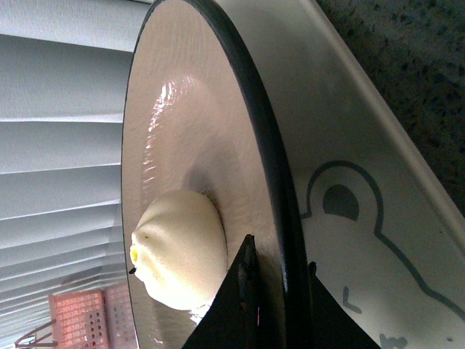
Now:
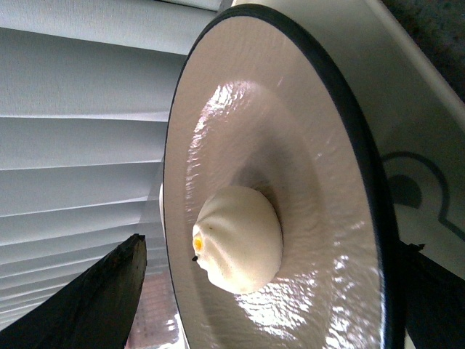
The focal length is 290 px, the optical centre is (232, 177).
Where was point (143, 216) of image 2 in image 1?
[116, 219]
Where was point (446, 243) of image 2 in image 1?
[381, 258]
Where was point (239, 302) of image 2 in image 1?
[192, 316]
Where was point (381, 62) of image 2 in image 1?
[318, 65]
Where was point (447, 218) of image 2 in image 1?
[383, 232]
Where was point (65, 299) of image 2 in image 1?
on the gripper
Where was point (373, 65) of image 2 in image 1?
[311, 68]
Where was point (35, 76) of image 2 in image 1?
out of view
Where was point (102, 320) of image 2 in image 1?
on the gripper
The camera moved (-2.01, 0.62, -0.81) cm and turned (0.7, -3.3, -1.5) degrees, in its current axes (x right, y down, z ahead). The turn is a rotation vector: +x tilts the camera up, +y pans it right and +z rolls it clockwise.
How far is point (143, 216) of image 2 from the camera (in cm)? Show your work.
In image 1: (116, 219)
Lens distortion: small
With the camera's turn undone = (116, 219) rotated by (-0.7, 3.3, 1.5) degrees = (134, 219)
Shift in x = 134 − 143 = -9 px, too small to triangulate
Depth ≈ 68.9 cm
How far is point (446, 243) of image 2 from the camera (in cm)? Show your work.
In image 1: (381, 258)
Lens distortion: small
With the camera's turn undone = (381, 258) rotated by (-0.7, 3.3, 1.5) degrees = (401, 269)
Shift in x = 401 − 446 = -45 px
Pixels from centre = 401 − 232 = 169 px
Depth = (focal length × move right − pixels from centre × move ahead) / shift = (290 × (-2.01) − 169 × (-0.81)) / (-45) = (-582.9 − (-136.89)) / (-45) = -446.01 / (-45) = 9.9 cm
